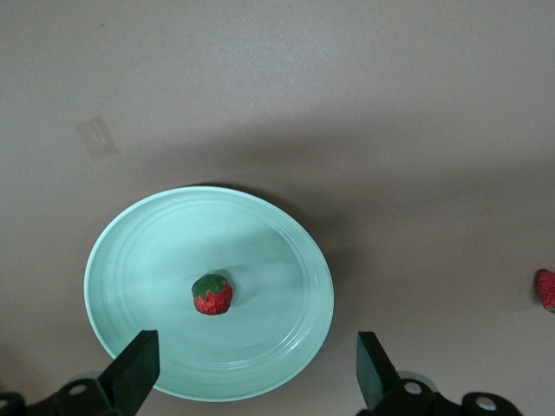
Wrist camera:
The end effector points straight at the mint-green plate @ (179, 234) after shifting 7.1 cm left and 3.4 cm up.
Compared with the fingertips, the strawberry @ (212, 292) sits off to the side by 4.2 cm left.
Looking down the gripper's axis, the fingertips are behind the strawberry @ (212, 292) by 9.5 cm.
